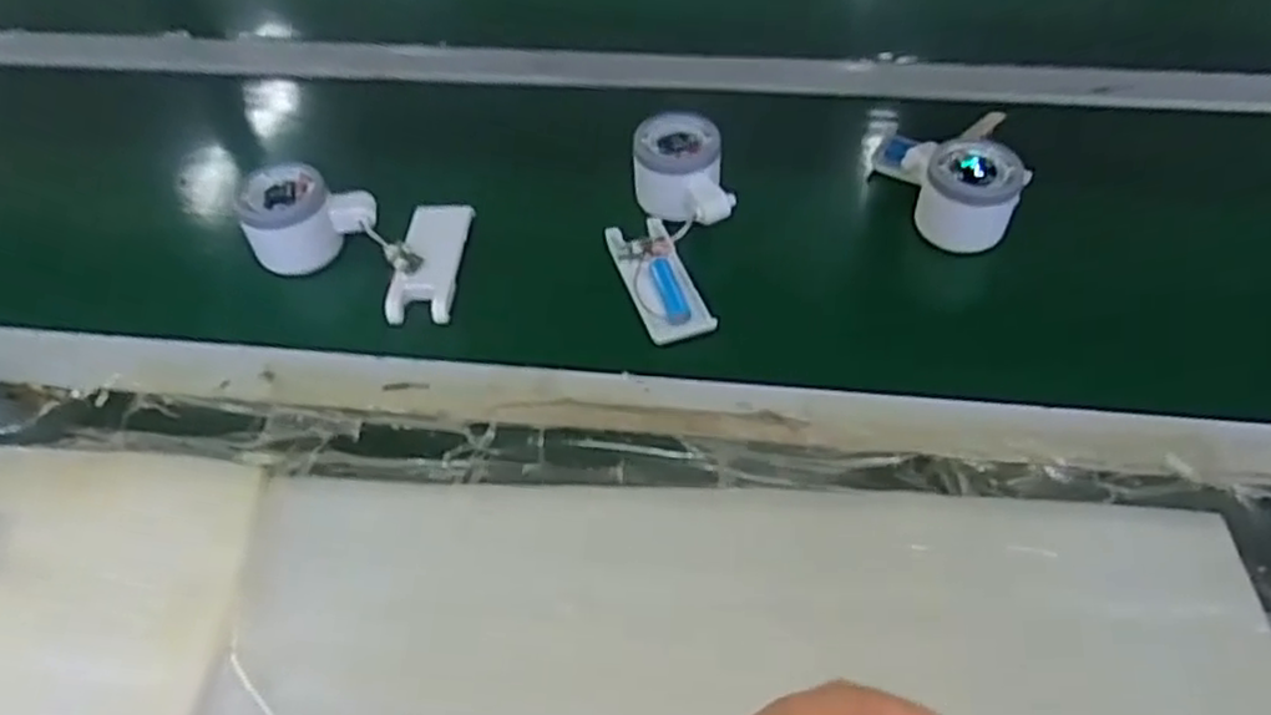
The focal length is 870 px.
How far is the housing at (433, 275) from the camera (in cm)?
57.0
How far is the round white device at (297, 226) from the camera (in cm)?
58.1
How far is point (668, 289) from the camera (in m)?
0.55
